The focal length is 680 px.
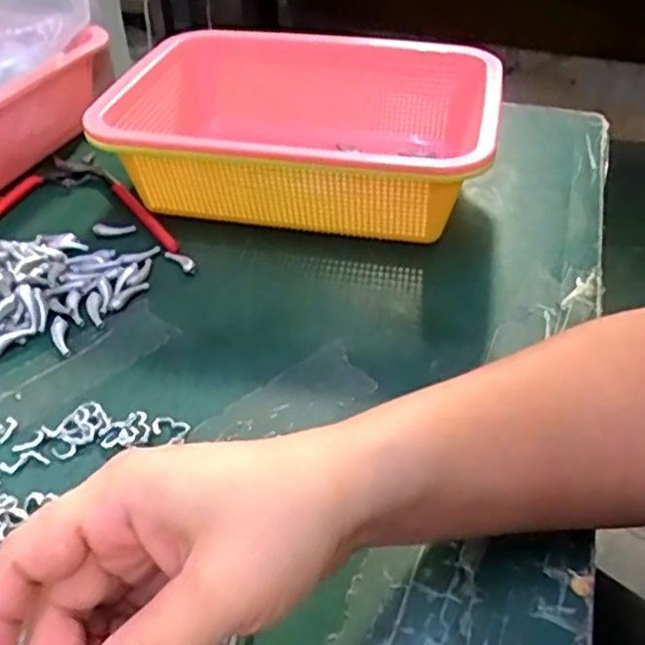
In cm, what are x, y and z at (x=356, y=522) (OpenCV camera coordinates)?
(1.1, 6.3, 21.5)

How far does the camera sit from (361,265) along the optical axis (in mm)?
445

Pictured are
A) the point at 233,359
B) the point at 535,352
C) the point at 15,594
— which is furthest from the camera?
the point at 233,359

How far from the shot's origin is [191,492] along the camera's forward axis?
7.80 inches

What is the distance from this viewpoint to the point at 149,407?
356 mm

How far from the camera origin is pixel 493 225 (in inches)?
18.76

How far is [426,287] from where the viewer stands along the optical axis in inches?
16.90

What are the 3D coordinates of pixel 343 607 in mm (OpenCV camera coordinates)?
(9, 117, 277)

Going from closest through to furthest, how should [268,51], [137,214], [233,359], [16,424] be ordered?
[16,424] → [233,359] → [137,214] → [268,51]

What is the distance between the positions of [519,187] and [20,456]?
384 mm

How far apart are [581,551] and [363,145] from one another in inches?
15.27

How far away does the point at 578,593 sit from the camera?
0.280 m

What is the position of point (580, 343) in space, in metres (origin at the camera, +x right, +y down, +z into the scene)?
(0.113, 0.009, 0.296)

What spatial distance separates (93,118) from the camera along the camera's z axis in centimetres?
42.8

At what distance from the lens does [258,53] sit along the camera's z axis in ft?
1.794

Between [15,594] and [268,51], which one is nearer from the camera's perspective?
[15,594]

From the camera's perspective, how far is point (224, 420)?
1.154ft

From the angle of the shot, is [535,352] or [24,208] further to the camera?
[24,208]

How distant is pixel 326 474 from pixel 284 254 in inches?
10.38

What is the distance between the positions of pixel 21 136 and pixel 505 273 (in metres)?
0.366

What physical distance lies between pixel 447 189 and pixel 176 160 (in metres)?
0.172
